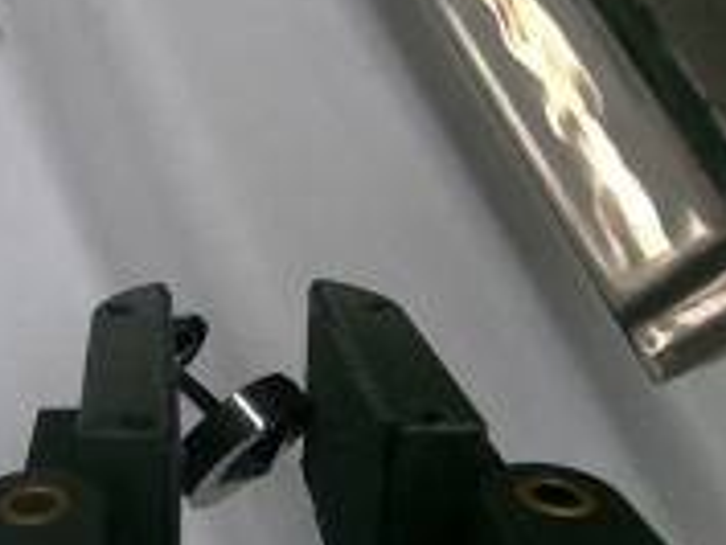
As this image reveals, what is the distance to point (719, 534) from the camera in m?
0.169

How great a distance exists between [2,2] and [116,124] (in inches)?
1.57

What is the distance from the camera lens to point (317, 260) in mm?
173

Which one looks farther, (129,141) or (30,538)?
(129,141)

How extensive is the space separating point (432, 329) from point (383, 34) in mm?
63

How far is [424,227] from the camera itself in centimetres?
17.8

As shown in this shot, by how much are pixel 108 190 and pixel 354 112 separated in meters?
0.052

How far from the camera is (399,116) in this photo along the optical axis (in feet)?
0.607

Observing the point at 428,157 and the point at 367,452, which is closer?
the point at 367,452

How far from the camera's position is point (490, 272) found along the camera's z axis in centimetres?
17.7

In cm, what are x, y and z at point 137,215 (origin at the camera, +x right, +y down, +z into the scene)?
(-4.4, -1.1, 17.0)

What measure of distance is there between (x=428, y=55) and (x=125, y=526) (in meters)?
0.139

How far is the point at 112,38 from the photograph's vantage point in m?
0.182

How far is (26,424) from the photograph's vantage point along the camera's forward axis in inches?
6.08

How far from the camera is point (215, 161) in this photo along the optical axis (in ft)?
0.578

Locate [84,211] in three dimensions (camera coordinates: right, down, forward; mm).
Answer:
(-54, -12, 169)

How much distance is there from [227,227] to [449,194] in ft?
0.142

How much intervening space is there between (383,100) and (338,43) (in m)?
0.016

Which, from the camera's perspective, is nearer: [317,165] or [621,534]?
[621,534]

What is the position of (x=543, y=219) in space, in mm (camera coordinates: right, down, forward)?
(33, -10, 183)

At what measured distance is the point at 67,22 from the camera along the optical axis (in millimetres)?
182
